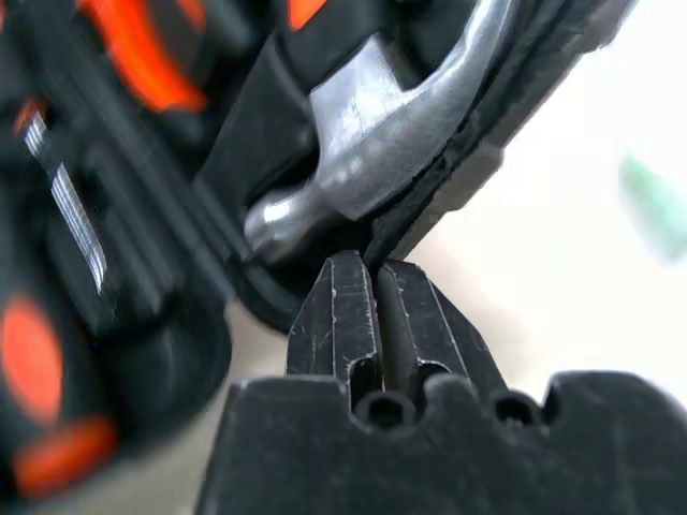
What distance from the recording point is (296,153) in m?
0.121

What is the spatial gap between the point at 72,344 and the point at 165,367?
2.6 cm

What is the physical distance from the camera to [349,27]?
0.101 m

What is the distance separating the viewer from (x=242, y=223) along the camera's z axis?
0.140 metres

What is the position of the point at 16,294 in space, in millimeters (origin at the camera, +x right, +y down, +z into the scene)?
(-93, 12, 118)

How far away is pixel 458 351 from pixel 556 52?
6.1 centimetres

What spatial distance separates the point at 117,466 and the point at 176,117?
111mm

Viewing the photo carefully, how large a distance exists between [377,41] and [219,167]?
0.069 metres

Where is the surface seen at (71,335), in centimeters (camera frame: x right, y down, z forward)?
(-7.8, 2.3, 11.9)

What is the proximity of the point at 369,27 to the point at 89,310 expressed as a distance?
0.111m

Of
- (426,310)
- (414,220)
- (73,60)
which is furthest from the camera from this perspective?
(73,60)

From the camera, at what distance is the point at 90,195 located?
0.474 feet

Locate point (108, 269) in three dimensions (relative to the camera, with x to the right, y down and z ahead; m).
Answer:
(-0.073, 0.005, 0.130)

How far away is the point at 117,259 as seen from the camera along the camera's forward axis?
0.438 feet

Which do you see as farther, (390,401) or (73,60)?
(73,60)

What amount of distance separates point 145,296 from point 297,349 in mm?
79

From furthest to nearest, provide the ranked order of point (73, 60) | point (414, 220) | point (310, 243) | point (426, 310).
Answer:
point (73, 60), point (310, 243), point (414, 220), point (426, 310)

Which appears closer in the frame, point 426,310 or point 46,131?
point 426,310

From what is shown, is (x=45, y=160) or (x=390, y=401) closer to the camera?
(x=390, y=401)

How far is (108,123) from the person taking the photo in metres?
0.157

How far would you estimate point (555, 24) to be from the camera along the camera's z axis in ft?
0.263

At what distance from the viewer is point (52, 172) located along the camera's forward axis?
0.482 ft

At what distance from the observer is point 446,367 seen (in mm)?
65
